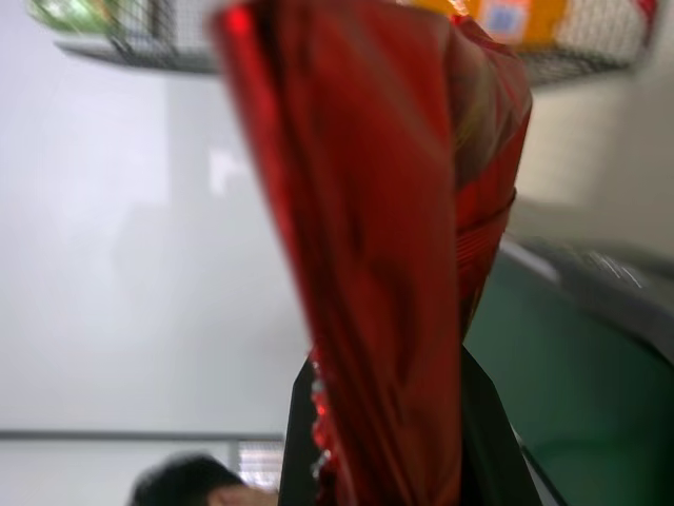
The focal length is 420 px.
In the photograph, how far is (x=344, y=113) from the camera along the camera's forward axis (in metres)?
0.049

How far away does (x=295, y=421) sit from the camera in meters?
0.067

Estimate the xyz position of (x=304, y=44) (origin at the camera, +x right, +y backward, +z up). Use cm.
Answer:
(-0.4, -4.6, 2.4)

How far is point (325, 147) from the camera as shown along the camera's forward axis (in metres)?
0.049

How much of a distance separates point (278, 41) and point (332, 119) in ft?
0.034

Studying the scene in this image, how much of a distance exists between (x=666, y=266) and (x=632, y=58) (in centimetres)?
12.7

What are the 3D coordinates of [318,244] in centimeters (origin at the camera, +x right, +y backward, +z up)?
(-0.2, -5.1, 0.1)

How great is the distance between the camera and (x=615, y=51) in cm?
25.8

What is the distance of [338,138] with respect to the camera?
1.94 inches

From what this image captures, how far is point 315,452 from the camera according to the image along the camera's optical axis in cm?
6.2

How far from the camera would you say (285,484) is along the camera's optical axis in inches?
2.36

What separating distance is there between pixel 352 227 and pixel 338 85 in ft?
0.055

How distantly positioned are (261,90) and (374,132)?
0.56 inches

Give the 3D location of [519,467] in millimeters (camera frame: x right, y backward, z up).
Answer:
(27, -61, -32)

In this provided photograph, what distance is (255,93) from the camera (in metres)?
0.049

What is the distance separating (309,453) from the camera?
0.204 feet
